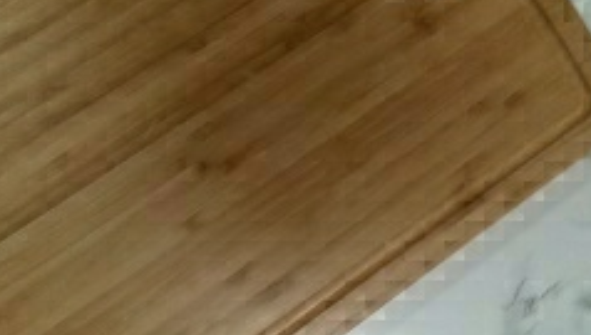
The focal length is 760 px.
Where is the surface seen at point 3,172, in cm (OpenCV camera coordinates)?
(-15.1, 0.2, 39.8)

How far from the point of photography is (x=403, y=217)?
396mm

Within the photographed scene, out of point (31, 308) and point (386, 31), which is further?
point (386, 31)

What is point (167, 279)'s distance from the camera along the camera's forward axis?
388mm

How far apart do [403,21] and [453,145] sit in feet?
0.242

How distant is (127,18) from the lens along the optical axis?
0.416m

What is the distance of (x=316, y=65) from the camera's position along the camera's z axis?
41.1 centimetres

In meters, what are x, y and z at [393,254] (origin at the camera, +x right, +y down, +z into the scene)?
(0.050, 0.044, 0.394)

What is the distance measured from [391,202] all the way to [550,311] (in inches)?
3.87

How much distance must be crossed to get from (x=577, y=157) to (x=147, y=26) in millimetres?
241

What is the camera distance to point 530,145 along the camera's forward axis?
1.333 ft

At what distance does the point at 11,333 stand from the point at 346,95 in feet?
0.678

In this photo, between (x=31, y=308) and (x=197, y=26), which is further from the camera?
(x=197, y=26)

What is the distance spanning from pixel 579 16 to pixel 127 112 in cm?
25.1

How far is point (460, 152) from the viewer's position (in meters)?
0.403

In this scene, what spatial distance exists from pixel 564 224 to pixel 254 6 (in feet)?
0.668

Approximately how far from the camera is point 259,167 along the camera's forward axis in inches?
15.73

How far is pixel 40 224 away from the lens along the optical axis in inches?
15.45

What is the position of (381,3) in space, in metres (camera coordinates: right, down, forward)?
(0.047, -0.091, 0.419)

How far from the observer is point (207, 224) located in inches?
15.49
